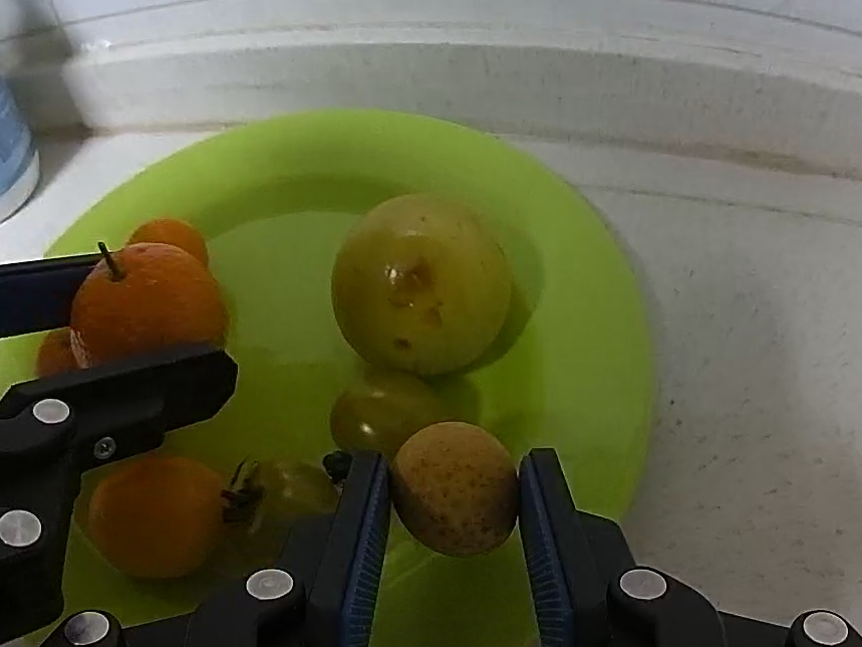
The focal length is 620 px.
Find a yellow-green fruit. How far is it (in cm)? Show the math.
Position in the image: (453, 481)
Opposite edges: (454, 422), (454, 555)
Apparent size = 555 - 422 = 133 px
True size: about 2.6 cm
Distance = focal length * true size / apparent size = 620 * 2.6 / 133 = 12.1 cm
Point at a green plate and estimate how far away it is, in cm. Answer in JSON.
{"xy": [274, 192], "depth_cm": 22.7}
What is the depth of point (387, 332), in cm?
14.9
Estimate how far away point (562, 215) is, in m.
0.195
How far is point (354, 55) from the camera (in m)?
0.238
